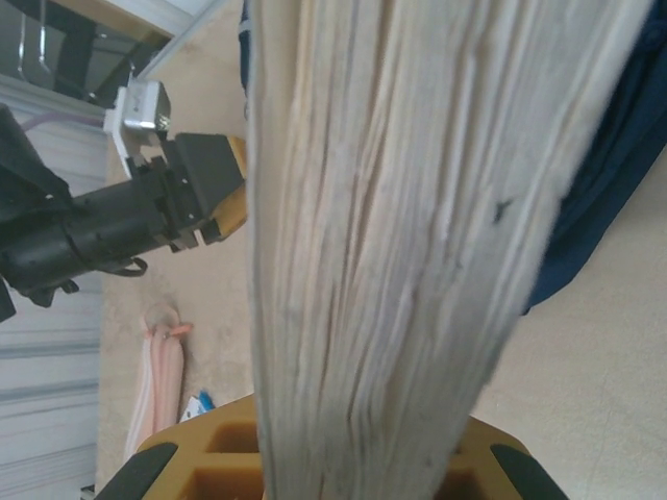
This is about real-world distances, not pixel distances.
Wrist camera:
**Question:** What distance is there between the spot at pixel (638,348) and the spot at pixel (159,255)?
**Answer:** ~588 millimetres

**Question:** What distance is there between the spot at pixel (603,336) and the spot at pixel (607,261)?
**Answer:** ~44 millimetres

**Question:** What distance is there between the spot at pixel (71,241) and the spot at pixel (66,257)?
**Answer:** ~11 millimetres

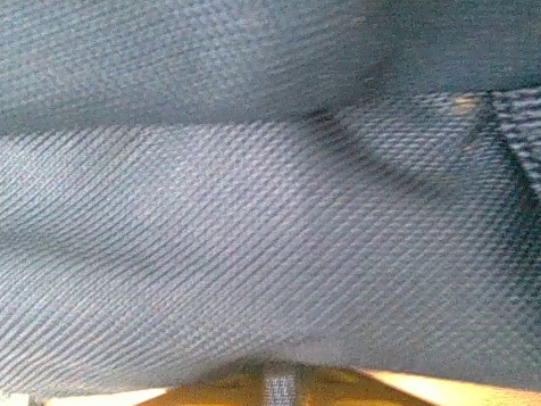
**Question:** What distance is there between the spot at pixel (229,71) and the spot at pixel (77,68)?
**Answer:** ~21 millimetres

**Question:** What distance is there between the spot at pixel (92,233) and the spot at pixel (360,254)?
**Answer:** ~42 millimetres

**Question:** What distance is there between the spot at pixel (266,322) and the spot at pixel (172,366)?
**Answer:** ~18 millimetres

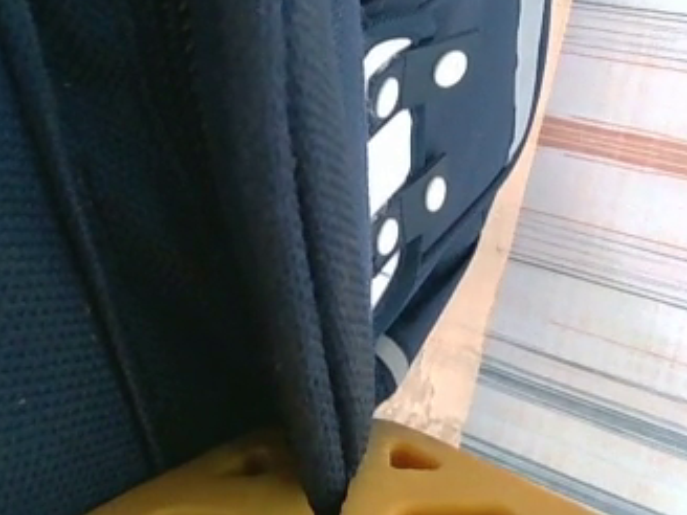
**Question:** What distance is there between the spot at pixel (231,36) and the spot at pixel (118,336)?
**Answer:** ~31 millimetres

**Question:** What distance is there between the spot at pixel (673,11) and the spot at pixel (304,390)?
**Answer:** ~717 millimetres

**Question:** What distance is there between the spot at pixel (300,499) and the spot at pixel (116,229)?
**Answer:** ~30 millimetres

